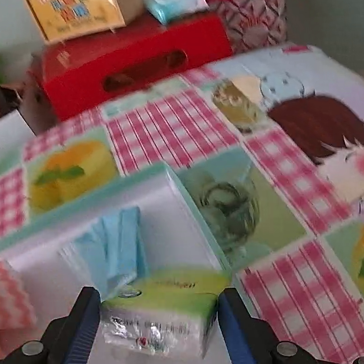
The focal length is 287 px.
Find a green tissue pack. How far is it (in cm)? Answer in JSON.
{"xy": [164, 309], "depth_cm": 10.6}
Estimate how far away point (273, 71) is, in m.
0.320
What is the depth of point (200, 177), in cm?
26.5
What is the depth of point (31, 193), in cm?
31.9
